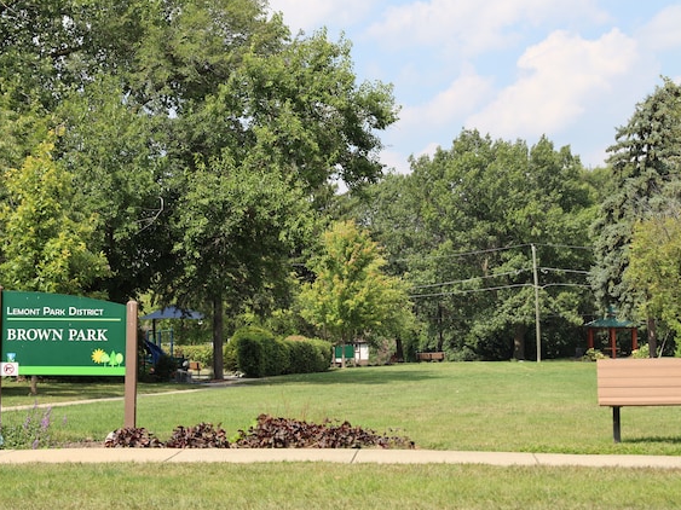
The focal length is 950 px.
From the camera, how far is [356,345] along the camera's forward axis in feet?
218

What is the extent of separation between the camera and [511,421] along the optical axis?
14.6 metres

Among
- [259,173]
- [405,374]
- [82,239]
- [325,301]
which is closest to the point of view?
[82,239]

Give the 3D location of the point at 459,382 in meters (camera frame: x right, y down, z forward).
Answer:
(3.59, 3.87, 28.90)

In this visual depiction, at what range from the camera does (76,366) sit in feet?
38.5

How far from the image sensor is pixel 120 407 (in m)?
18.0

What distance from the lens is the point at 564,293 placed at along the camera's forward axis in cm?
6956

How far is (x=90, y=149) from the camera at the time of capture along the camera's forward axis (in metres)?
28.4

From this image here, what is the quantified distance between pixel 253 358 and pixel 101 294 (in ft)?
43.4

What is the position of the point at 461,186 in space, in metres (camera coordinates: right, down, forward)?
(9.34, -5.28, 73.56)

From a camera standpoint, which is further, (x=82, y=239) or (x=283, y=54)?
(x=283, y=54)

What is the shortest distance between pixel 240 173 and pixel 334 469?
2120cm

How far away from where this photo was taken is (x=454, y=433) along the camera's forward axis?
12.7 m

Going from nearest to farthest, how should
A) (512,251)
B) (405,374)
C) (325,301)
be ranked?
(405,374) → (325,301) → (512,251)

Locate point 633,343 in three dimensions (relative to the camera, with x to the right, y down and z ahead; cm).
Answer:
(2084, 633, 6808)

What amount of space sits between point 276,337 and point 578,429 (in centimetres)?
3021

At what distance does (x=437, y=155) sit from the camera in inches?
3018

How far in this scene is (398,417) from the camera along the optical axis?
15346 millimetres

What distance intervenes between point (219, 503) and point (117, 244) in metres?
24.3

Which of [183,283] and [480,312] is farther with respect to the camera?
[480,312]

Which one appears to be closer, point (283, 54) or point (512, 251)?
point (283, 54)

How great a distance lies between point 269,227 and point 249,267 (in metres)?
3.62

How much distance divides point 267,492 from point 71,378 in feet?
82.4
